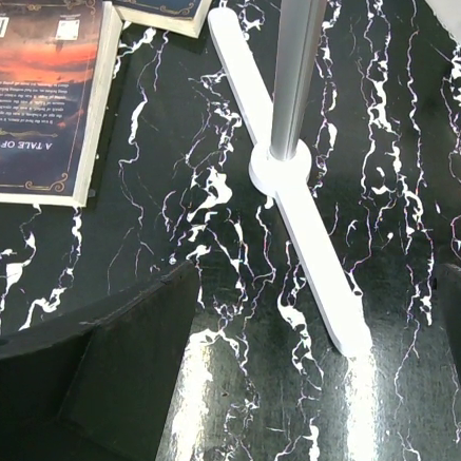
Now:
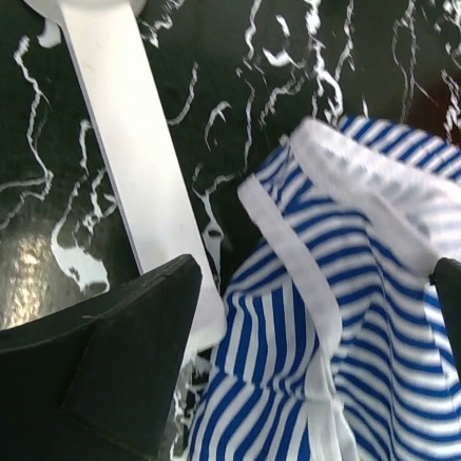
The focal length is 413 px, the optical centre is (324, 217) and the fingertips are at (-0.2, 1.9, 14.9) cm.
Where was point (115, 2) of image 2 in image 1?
[300, 182]
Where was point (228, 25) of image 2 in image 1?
[350, 179]
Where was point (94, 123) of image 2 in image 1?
[293, 240]
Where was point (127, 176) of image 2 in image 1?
[312, 264]
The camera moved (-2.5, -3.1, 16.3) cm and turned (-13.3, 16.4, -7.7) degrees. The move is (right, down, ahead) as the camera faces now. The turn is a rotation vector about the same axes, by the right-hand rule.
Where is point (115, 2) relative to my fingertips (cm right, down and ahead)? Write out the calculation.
Match in image 1: (300, 182)
Lens distortion: small
Without the rotation = (300, 182) rotated by (13.3, -16.4, 7.7) degrees = (184, 64)
Disparity in x = 184 - 115 = 69 px
Pixels from centre = 184 - 324 = -140 px
Depth = (focal length * move right - pixels from centre * move ahead) / disparity = (413 * (-2.5) - (-140) * 16.3) / 69 = (-1032.5 - (-2282)) / 69 = 1249.5 / 69 = 18.1 cm
Right of the camera ~ -9.3 cm
Down from the camera ~ -9.5 cm
From the fingertips = (right, down, depth) - fingertips = (-9.3, -9.5, 18.1) - (-0.2, 1.9, 14.9) = (-9.1, -11.4, 3.2) cm
Is that point where the fingertips would close? no
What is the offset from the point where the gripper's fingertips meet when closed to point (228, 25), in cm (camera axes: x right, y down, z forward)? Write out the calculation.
Match in image 1: (350, 179)
Lens distortion: small
Without the rotation = (350, 179) rotated by (13.3, -16.4, 7.7) degrees = (240, 72)
Disparity in y = 72 - 25 = 47 px
Pixels from centre = 72 - 217 = -145 px
Depth = (focal length * move down - pixels from centre * move ahead) / disparity = (413 * (-3.1) - (-145) * 16.3) / 47 = (-1280.3 - (-2363.5)) / 47 = 1083.2 / 47 = 23.0 cm
Right of the camera = (x - centre x) * depth / focal length = (228 - 324) * 23.0 / 413 = -5.3 cm
Down from the camera = (y - centre y) * depth / focal length = (25 - 217) * 23.0 / 413 = -10.7 cm
From the fingertips = (right, down, depth) - fingertips = (-5.3, -10.7, 23.0) - (-0.2, 1.9, 14.9) = (-5.1, -12.6, 8.1) cm
Is that point where the fingertips would close? no
